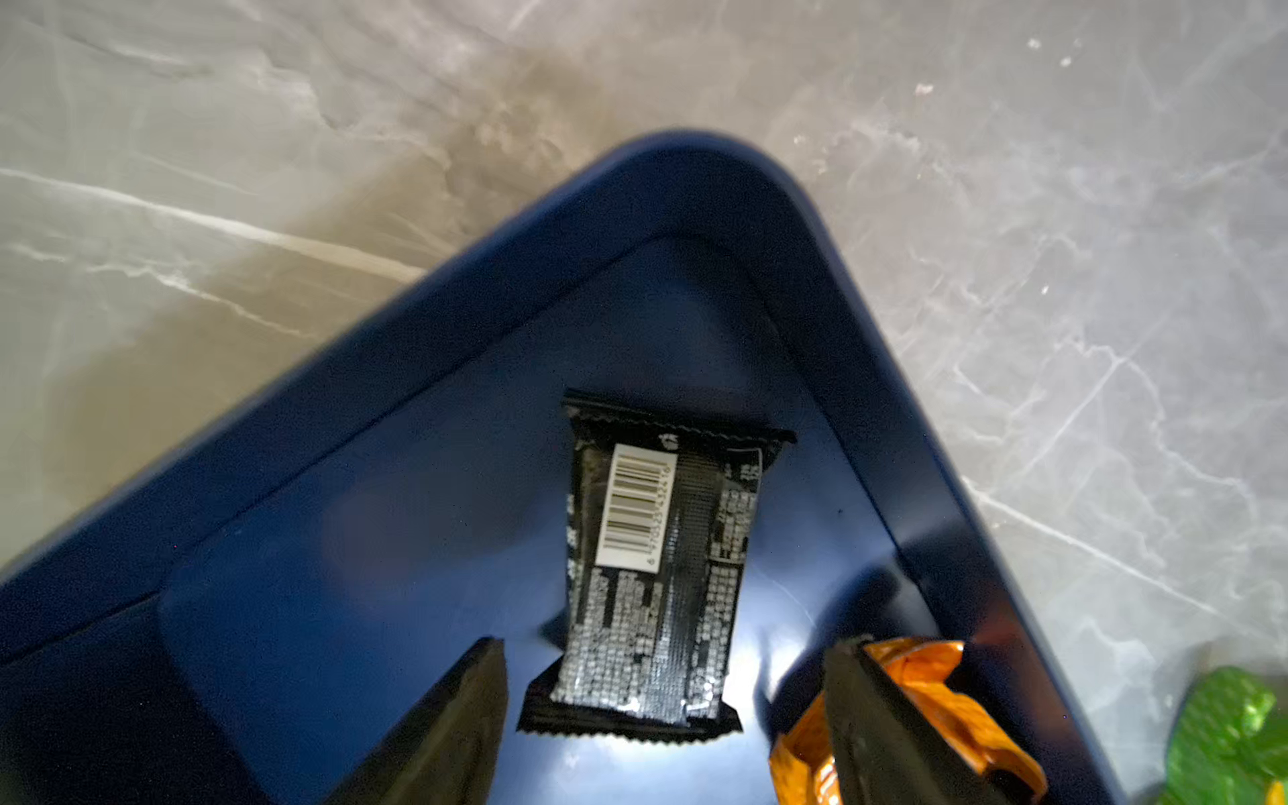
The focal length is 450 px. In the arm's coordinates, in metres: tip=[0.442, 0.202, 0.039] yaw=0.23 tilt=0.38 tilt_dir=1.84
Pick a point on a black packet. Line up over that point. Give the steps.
Black packet: pixel (655, 550)
Going straight down, the gripper lands at: (655, 625)
Gap right in the image: about 0.000 m
Gap up in the image: about 0.016 m
Image right, in the arm's axes = (cos(yaw), sin(yaw)) = (cos(0.23), sin(0.23)) = (0.974, 0.228)
Image up, in the arm's axes = (-sin(yaw), cos(yaw)) = (-0.228, 0.974)
Move = gap right * image right + gap up * image up = 0.000 * (0.974, 0.228) + 0.016 * (-0.228, 0.974) = (-0.004, 0.016) m
New position = tip + move = (0.442, 0.202) + (-0.004, 0.016) = (0.438, 0.218) m
Distance to move = sqrt((-0.004)^2 + 0.016^2) = 0.016 m
Lined up already (within 0.02 m)? 0.016 < 0.02, so yes
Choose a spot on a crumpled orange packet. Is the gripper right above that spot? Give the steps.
Crumpled orange packet: pixel (934, 689)
Going straight down, the gripper lands at: (655, 625)
Gap right in the image: about 0.069 m
Gap up in the image: about -0.017 m
Image right, in the arm's axes = (cos(yaw), sin(yaw)) = (cos(0.23), sin(0.23)) = (0.974, 0.228)
Image up, in the arm's axes = (-sin(yaw), cos(yaw)) = (-0.228, 0.974)
Move = gap right * image right + gap up * image up = 0.069 * (0.974, 0.228) + (-0.017) * (-0.228, 0.974) = (0.071, -0.001) m
New position = tip + move = (0.442, 0.202) + (0.071, -0.001) = (0.513, 0.201) m
Distance to move = sqrt(0.071^2 + (-0.001)^2) = 0.071 m
Lined up (within 0.02 m)? 0.071 >= 0.02, so no
